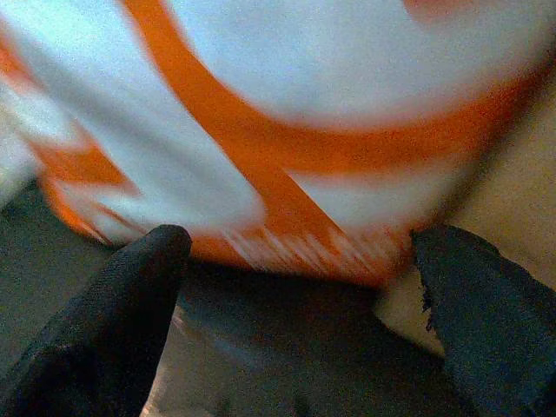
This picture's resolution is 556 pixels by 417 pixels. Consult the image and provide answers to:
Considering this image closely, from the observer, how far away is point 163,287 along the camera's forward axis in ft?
0.261

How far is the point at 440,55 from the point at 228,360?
198mm

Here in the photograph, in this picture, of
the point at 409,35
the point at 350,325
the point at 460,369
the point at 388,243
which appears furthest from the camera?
the point at 350,325

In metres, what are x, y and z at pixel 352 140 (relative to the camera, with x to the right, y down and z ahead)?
(0.030, -0.026, 0.142)

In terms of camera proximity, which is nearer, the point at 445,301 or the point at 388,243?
the point at 445,301

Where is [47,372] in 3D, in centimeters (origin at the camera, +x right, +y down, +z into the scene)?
(-3.4, 2.5, 5.2)

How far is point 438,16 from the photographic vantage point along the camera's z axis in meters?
0.104

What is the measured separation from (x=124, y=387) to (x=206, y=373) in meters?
0.164

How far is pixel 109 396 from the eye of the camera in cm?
6.2

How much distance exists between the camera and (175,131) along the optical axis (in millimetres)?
157

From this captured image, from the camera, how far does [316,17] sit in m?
0.107

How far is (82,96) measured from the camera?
15.9 cm

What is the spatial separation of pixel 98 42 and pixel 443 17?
0.122 m

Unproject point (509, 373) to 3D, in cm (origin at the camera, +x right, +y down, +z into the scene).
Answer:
(4.2, 3.0, 6.3)

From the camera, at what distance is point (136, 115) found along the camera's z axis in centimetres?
15.6

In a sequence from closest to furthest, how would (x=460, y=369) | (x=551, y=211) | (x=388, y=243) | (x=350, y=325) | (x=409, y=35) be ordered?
(x=460, y=369), (x=409, y=35), (x=551, y=211), (x=388, y=243), (x=350, y=325)

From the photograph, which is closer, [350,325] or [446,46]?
[446,46]

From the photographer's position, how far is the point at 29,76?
0.163m

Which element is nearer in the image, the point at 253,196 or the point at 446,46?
the point at 446,46

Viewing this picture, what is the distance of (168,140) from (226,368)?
0.142 metres

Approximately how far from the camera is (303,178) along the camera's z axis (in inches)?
6.41

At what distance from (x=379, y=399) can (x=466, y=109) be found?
178 millimetres

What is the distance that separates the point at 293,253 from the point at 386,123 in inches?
4.28
